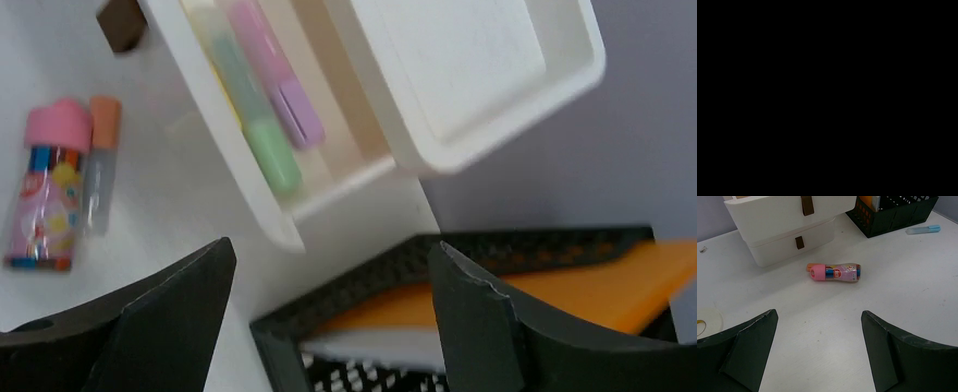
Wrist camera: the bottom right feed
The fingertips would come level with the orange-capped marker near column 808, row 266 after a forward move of 0.27 m.
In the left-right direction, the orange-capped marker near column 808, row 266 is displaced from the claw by 0.04 m left.
